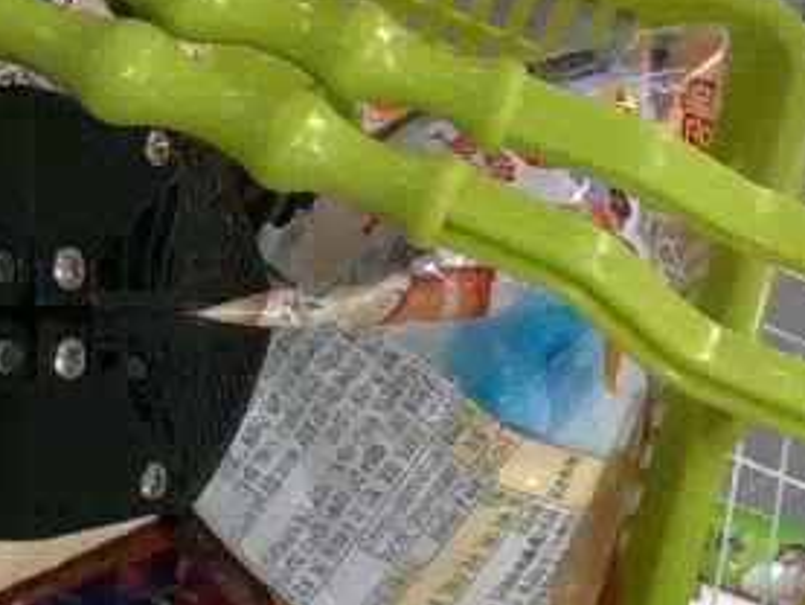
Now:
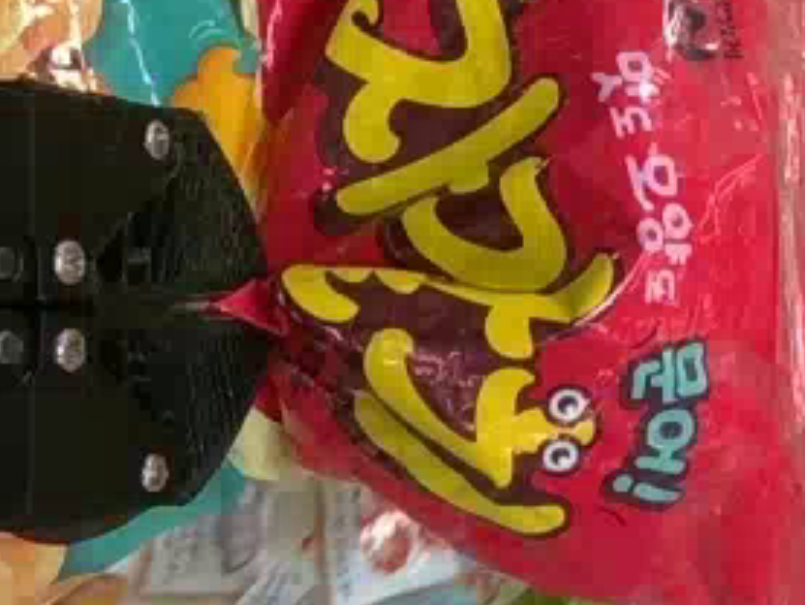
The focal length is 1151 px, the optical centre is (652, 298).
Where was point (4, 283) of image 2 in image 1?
on the gripper
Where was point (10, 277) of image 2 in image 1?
on the gripper
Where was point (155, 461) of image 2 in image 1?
on the gripper
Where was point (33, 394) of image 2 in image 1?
on the gripper
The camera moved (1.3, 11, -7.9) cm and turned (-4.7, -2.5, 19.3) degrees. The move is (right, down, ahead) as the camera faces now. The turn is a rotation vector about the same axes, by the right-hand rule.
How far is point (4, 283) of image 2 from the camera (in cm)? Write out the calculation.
Same point in image 1: it moves with the camera, so can't triangulate
Estimated depth ≈ 11.7 cm
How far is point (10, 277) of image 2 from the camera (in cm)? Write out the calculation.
Same point in image 1: it moves with the camera, so can't triangulate
Estimated depth ≈ 11.8 cm
